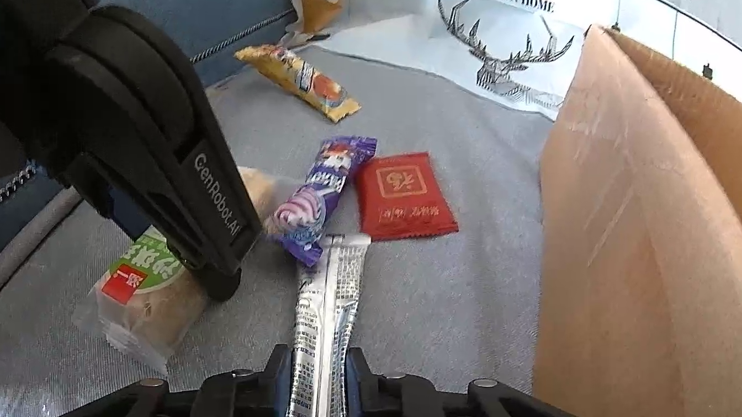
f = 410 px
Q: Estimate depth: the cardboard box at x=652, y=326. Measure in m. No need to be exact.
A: 0.09
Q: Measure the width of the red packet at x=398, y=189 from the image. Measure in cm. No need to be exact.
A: 5
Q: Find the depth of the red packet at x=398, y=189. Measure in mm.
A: 249
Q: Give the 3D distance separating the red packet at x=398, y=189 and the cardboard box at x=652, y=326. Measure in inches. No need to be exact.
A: 7
